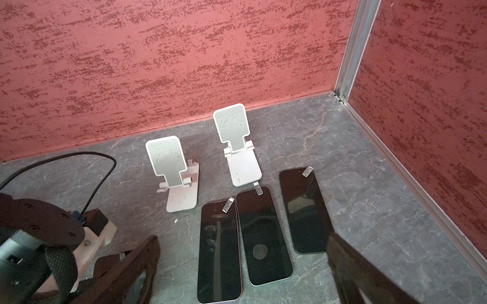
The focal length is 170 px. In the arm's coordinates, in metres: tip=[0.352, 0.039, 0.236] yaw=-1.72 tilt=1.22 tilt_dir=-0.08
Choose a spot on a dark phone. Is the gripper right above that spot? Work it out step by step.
Dark phone: pixel (269, 265)
Going straight down, the gripper lands at: (269, 292)
Error right in the image ~ 0.004 m
Error up in the image ~ 0.032 m
Image right, in the arm's axes = (cos(yaw), sin(yaw)) = (cos(-1.72), sin(-1.72)) = (-0.149, -0.989)
Image up, in the arm's axes = (-sin(yaw), cos(yaw)) = (0.989, -0.149)
Move = error right * image right + error up * image up = 0.004 * (-0.149, -0.989) + 0.032 * (0.989, -0.149) = (0.031, -0.009) m
Goal = tip + move = (0.352, 0.039) + (0.031, -0.009) = (0.383, 0.030) m
Length of the move = sqrt(0.031**2 + (-0.009)**2) = 0.032 m
Lined up (within 0.02 m)? 0.032 >= 0.02, so no
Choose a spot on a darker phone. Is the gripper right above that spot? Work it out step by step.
Darker phone: pixel (219, 260)
Going straight down, the gripper lands at: (269, 292)
Error right in the image ~ -0.079 m
Error up in the image ~ 0.040 m
Image right, in the arm's axes = (cos(yaw), sin(yaw)) = (cos(-1.72), sin(-1.72)) = (-0.149, -0.989)
Image up, in the arm's axes = (-sin(yaw), cos(yaw)) = (0.989, -0.149)
Move = error right * image right + error up * image up = -0.079 * (-0.149, -0.989) + 0.040 * (0.989, -0.149) = (0.051, 0.072) m
Goal = tip + move = (0.352, 0.039) + (0.051, 0.072) = (0.403, 0.111) m
Length of the move = sqrt(0.051**2 + 0.072**2) = 0.088 m
Lined up (within 0.02 m)? 0.088 >= 0.02, so no
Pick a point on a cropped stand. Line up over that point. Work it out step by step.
Cropped stand: pixel (180, 171)
Going straight down, the gripper lands at: (269, 292)
Error right in the image ~ -0.153 m
Error up in the image ~ 0.173 m
Image right, in the arm's axes = (cos(yaw), sin(yaw)) = (cos(-1.72), sin(-1.72)) = (-0.149, -0.989)
Image up, in the arm's axes = (-sin(yaw), cos(yaw)) = (0.989, -0.149)
Move = error right * image right + error up * image up = -0.153 * (-0.149, -0.989) + 0.173 * (0.989, -0.149) = (0.194, 0.126) m
Goal = tip + move = (0.352, 0.039) + (0.194, 0.126) = (0.546, 0.165) m
Length of the move = sqrt(0.194**2 + 0.126**2) = 0.231 m
Already lined up (within 0.02 m)? 0.231 >= 0.02, so no
